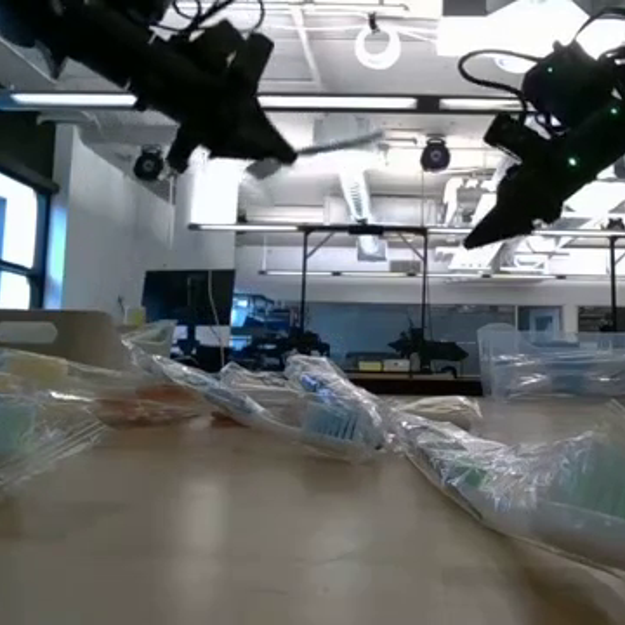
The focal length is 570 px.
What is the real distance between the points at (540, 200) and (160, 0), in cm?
37.1
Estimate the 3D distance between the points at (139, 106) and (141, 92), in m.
0.020
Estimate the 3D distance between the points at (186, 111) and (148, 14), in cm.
9.0
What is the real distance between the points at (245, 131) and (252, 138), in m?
0.009
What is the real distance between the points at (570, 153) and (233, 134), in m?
0.320
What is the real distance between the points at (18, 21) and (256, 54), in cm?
18.6
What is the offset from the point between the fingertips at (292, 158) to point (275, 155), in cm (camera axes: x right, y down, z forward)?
-1.3, 0.2, -1.9
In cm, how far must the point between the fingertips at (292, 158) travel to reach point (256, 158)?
3.7
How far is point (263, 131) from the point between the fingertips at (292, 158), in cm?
4.2
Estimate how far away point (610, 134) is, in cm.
54.7
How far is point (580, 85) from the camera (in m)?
0.566
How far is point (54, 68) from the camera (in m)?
0.453
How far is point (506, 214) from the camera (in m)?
0.590
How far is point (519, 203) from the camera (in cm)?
56.5
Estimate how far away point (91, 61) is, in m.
0.463
